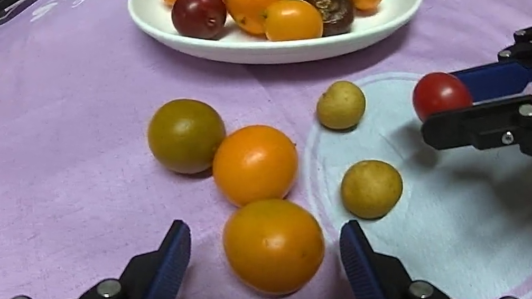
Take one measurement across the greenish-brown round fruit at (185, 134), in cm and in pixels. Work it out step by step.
Actual size ≈ 3.6 cm
Edge pixels: (169, 170), (200, 101)
Size in the image = √((200 − 169)² + (170 − 101)²) = 76 px
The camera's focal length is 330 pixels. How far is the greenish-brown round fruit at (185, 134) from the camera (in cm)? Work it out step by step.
Depth = focal length × actual size ÷ size in the image = 330 × 3.6 ÷ 76 = 15.6 cm
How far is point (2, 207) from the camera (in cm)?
15.1
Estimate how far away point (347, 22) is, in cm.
21.0
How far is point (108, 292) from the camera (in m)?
0.069
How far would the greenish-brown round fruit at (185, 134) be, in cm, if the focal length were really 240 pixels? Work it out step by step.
Depth = focal length × actual size ÷ size in the image = 240 × 3.6 ÷ 76 = 11.4 cm
